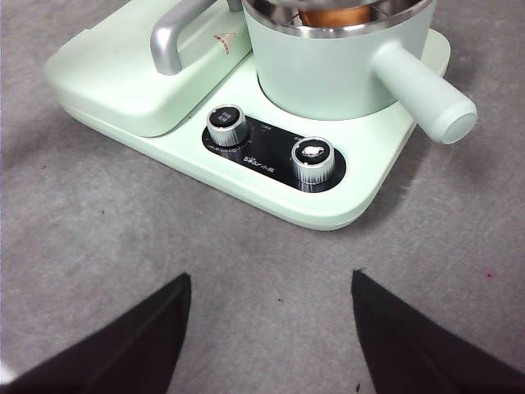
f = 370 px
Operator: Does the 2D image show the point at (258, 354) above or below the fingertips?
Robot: Below.
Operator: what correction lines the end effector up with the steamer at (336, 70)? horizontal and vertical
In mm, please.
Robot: Right 50 millimetres, up 59 millimetres.
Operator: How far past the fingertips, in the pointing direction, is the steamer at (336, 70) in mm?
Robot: Roughly 190 millimetres.
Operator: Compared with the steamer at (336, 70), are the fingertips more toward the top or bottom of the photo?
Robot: Bottom.
